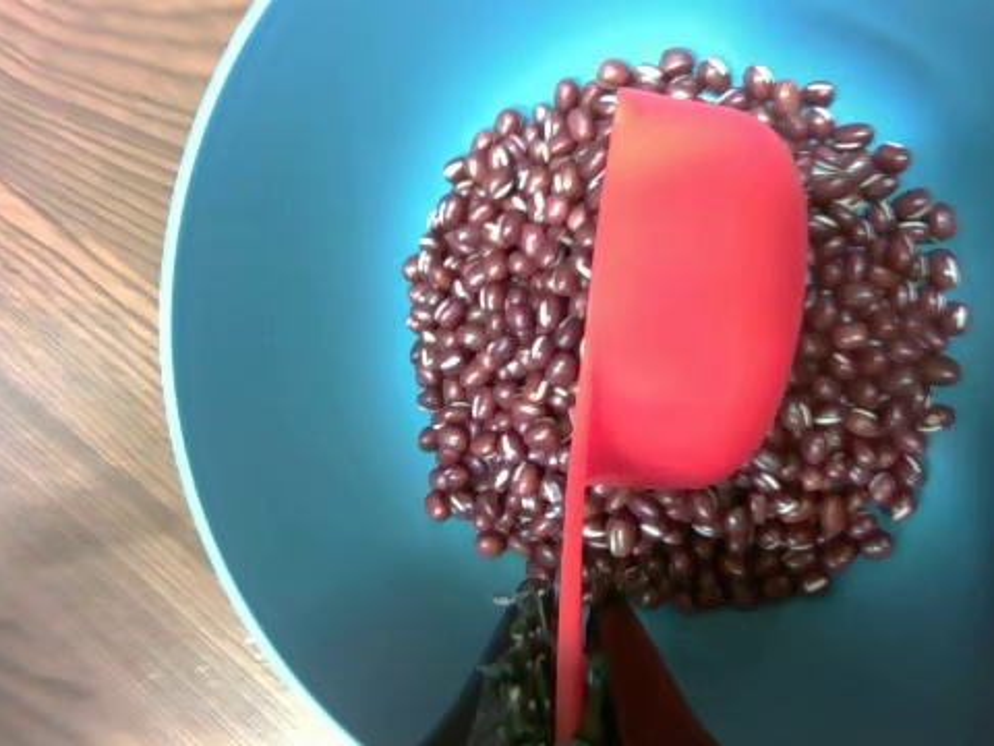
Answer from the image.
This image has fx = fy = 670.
Is the orange scoop left or right of the robot hand? Answer: Right.
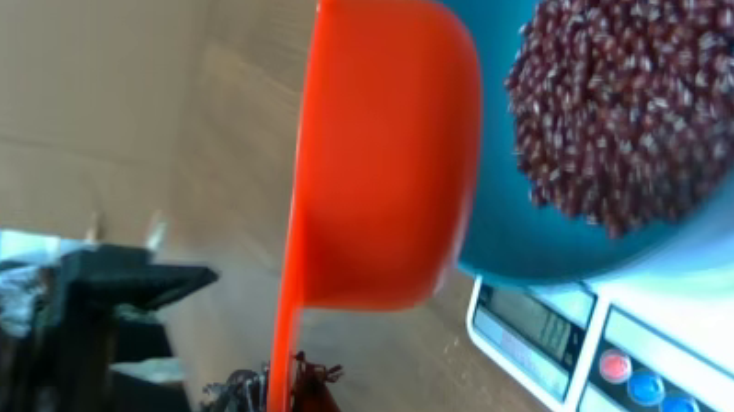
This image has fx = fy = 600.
Is the scale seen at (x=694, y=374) left or right of the robot hand? Answer: Right.
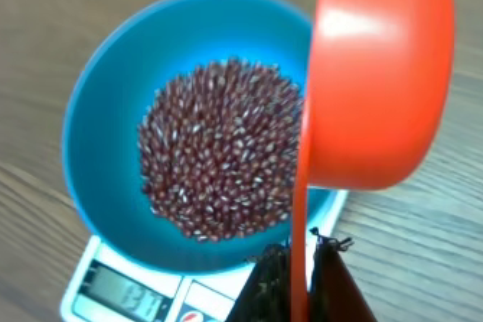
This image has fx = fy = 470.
Is the scale seen at (x=153, y=314) left or right of the robot hand? Answer: Left.
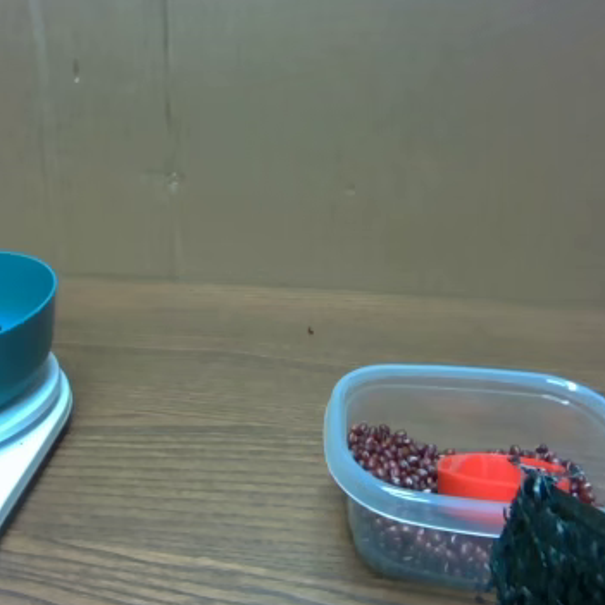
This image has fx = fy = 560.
Is the orange scoop left or right of the robot hand? Answer: Right.
